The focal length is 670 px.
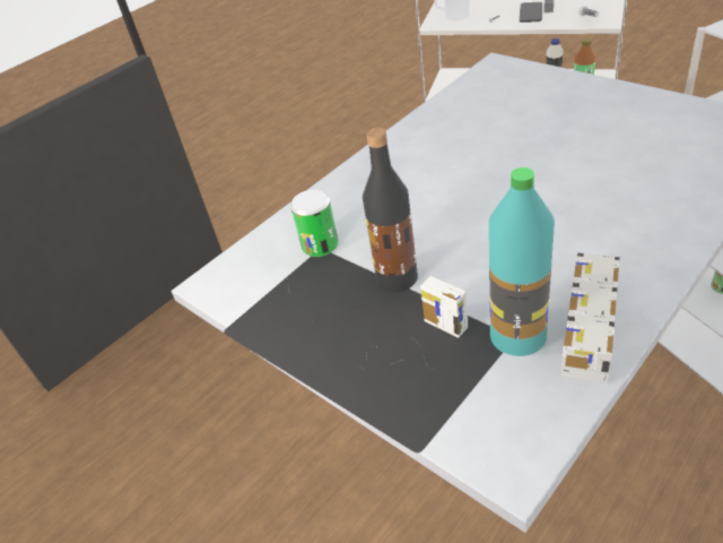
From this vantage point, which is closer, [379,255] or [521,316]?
[521,316]

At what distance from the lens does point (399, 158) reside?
58.74 inches

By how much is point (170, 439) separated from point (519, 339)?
150.8 centimetres

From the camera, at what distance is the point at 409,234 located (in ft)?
3.656

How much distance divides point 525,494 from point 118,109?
185.8 cm

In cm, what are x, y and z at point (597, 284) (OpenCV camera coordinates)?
(36.6, 2.0, 103.7)

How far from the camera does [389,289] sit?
117.9 centimetres

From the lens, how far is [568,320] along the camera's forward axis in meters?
0.992

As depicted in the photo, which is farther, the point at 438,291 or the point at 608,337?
the point at 438,291

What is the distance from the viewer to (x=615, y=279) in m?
1.039

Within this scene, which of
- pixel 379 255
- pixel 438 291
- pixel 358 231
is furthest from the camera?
pixel 358 231

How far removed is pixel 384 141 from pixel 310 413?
4.421 ft

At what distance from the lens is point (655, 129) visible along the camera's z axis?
1.436m

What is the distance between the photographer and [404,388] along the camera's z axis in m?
1.023

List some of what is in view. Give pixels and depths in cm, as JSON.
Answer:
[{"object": "box", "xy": [444, 306], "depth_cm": 105.5}, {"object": "bottle", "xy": [389, 220], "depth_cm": 107.2}]

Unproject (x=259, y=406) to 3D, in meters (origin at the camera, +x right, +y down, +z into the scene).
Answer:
(-0.340, 0.449, 2.215)

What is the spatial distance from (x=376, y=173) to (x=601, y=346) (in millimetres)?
420

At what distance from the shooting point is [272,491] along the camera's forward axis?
6.486ft
